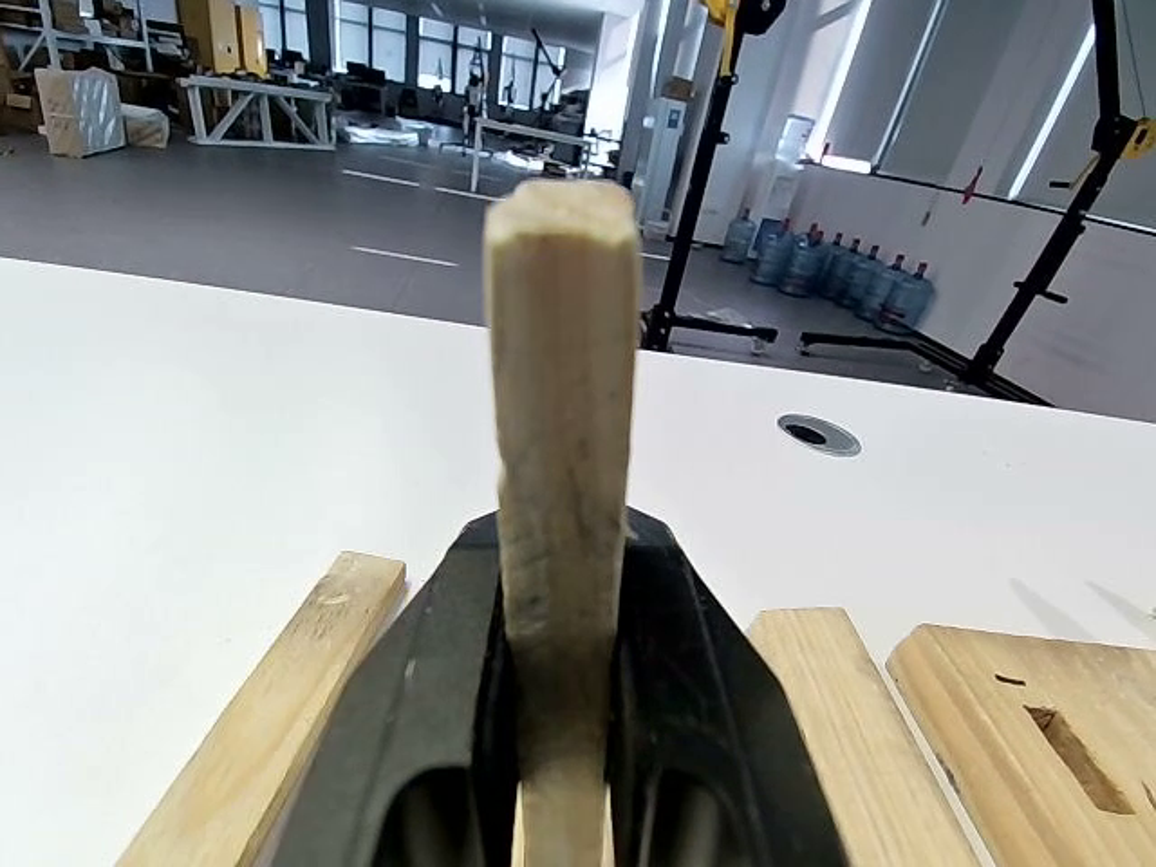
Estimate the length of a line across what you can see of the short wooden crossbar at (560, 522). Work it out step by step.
Physical span ≈ 1.4 cm
Edge pixels: (497, 522), (627, 522)
Apparent span = 627 − 497 = 130 px
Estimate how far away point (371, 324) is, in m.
0.429
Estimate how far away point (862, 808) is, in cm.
15.1
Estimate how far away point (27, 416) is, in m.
0.267
